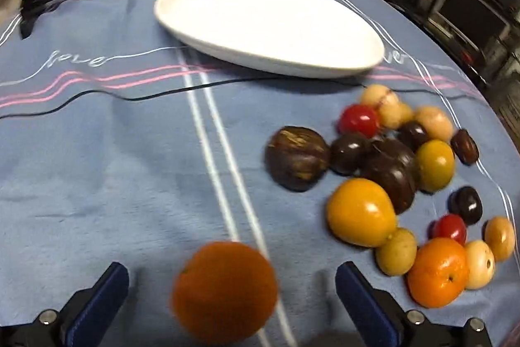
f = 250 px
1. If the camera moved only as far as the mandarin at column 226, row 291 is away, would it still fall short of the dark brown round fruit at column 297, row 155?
Yes.
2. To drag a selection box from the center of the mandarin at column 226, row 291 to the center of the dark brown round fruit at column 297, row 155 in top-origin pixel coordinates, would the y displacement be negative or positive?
Negative.
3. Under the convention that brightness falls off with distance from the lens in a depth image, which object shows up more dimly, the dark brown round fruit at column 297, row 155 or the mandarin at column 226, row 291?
The dark brown round fruit.
